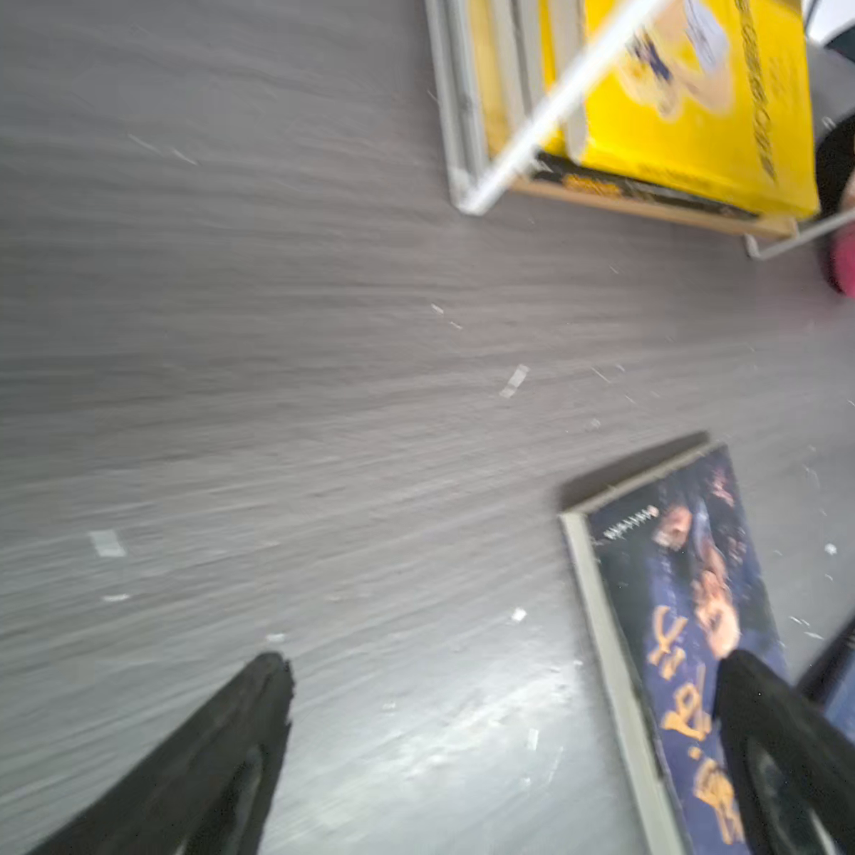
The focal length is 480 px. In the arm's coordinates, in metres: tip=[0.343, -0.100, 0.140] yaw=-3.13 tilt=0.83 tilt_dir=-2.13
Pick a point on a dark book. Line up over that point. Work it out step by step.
Dark book: pixel (670, 580)
Spot straight below the gripper: (340, 597)
Offset right in the picture ≈ 0.188 m
Offset up in the picture ≈ -0.005 m (measured parallel to the ground, though from here the point appears above the landing spot)
Picture right, in the arm's axes = (cos(yaw), sin(yaw)) = (cos(-3.13), sin(-3.13)) = (-1.000, -0.012)
Picture up, in the arm's axes = (-sin(yaw), cos(yaw)) = (0.012, -1.000)
Move = offset right × picture right + offset up × picture up = 0.188 × (-1.000, -0.012) + (-0.005) × (0.012, -1.000) = (-0.188, 0.003) m
New position = tip + move = (0.343, -0.100) + (-0.188, 0.003) = (0.155, -0.097) m
Distance to move = √((-0.188)² + 0.003²) = 0.188 m
Lined up before the move (within 0.02 m)? 0.188 ≥ 0.02, so no
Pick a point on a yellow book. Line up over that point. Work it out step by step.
Yellow book: pixel (693, 120)
Spot straight below the gripper: (340, 597)
Offset right in the picture ≈ 0.156 m
Offset up in the picture ≈ 0.226 m
Picture right, in the arm's axes = (cos(yaw), sin(yaw)) = (cos(-3.13), sin(-3.13)) = (-1.000, -0.012)
Picture up, in the arm's axes = (-sin(yaw), cos(yaw)) = (0.012, -1.000)
Move = offset right × picture right + offset up × picture up = 0.156 × (-1.000, -0.012) + 0.226 × (0.012, -1.000) = (-0.153, -0.228) m
New position = tip + move = (0.343, -0.100) + (-0.153, -0.228) = (0.190, -0.328) m
Distance to move = √((-0.153)² + (-0.228)²) = 0.275 m
Lined up before the move (within 0.02 m)? 0.275 ≥ 0.02, so no
